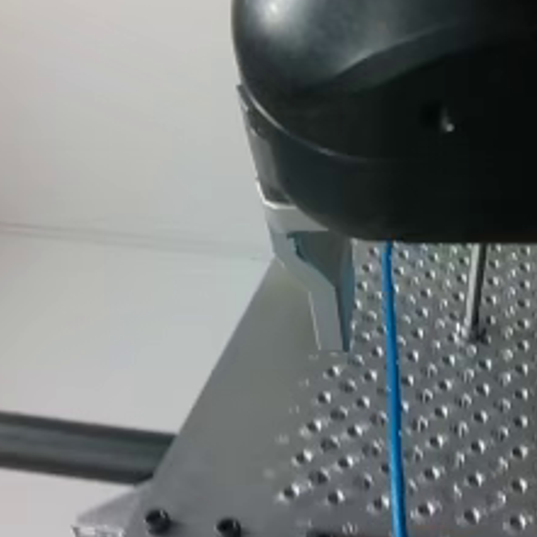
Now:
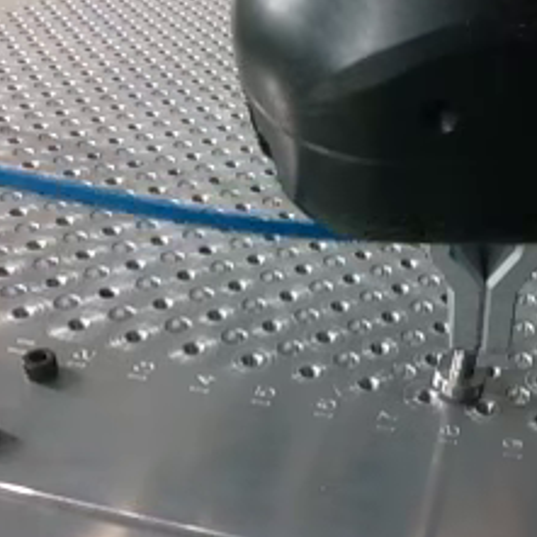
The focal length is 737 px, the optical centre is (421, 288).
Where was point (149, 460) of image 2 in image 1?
out of view
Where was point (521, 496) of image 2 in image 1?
out of view
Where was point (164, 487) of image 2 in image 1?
out of view
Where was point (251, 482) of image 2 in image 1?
out of view
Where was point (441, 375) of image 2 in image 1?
out of view
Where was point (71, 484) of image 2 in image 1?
out of view
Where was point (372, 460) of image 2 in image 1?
out of view
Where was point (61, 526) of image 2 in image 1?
out of view
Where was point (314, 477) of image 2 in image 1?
out of view
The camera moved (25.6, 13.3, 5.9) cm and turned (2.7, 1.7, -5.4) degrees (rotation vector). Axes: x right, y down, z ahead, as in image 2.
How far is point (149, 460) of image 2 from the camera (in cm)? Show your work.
In image 1: out of view, so can't triangulate
Estimated depth ~ 20.6 cm
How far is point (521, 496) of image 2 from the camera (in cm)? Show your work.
In image 1: out of view, so can't triangulate
Estimated depth ~ 21.4 cm
